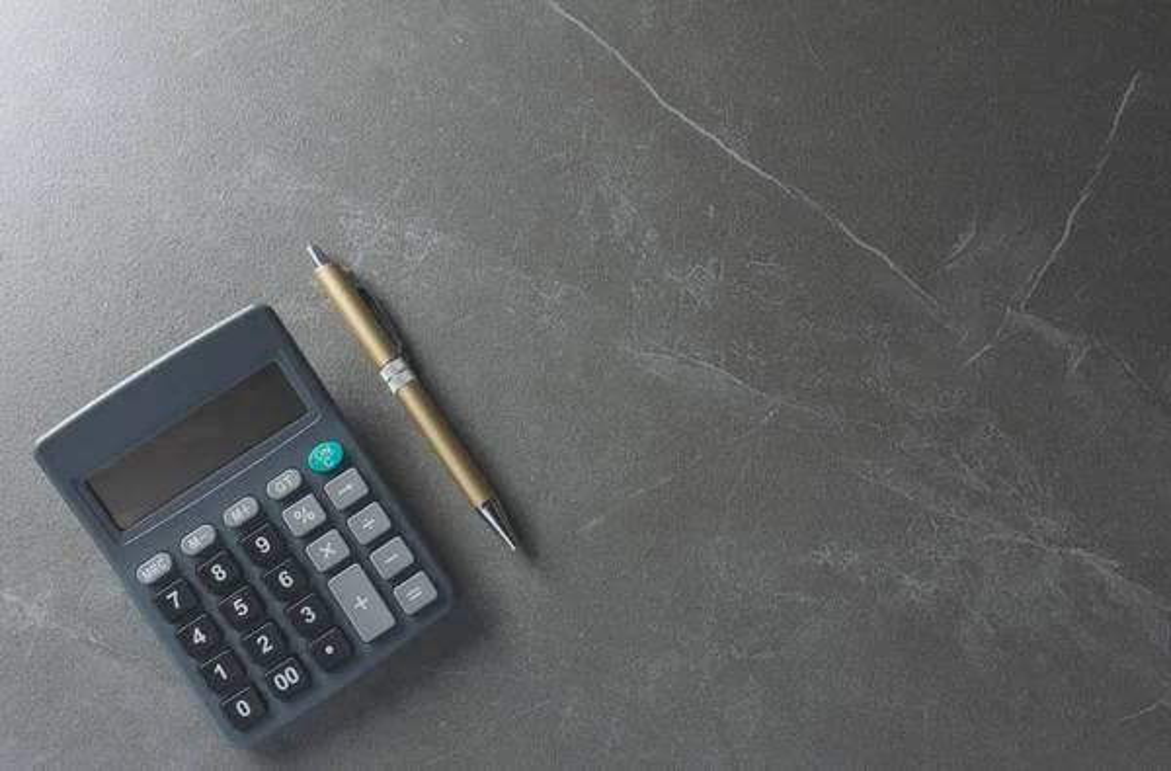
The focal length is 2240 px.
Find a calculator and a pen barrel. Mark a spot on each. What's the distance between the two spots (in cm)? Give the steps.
Calculator: at (246, 524), depth ≈ 84.2 cm
Pen barrel: at (444, 442), depth ≈ 85.8 cm
Gap across the image ≈ 7.9 cm
Depth gap = 85.8 - 84.2 = 1.6 cm
Distance = √(gap across the image² + depth gap²) = √(7.9² + 1.6²) = 8.1 cm
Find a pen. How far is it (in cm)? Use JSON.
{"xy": [406, 387], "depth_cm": 86.1}
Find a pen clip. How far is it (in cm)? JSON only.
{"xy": [379, 315], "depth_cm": 87.2}
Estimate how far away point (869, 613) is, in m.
0.85
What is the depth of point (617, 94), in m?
0.88
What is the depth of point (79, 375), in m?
0.87
